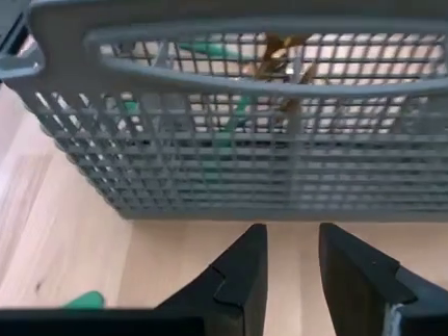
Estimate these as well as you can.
At which pixel can you see the caddy, and how far away, in cm?
(292,114), 18.8 cm
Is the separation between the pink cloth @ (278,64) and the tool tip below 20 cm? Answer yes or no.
I don't see any pink cloth in this image.
